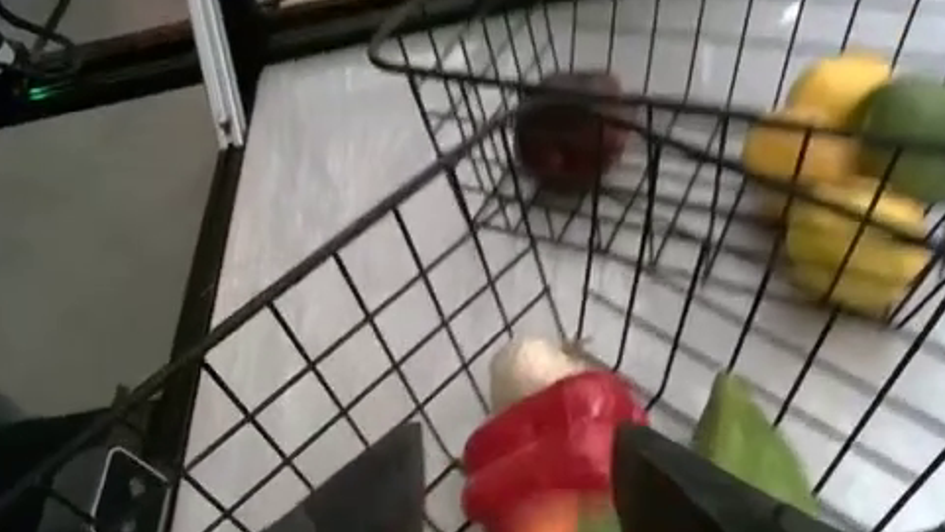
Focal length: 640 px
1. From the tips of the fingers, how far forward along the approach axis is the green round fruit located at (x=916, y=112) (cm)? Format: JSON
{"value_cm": 23.3}
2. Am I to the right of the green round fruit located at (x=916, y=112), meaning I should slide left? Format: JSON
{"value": false}
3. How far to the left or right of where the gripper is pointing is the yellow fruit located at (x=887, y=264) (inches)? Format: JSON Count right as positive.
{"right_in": 7.3}
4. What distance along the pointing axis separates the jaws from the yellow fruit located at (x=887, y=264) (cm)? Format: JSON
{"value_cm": 18.6}
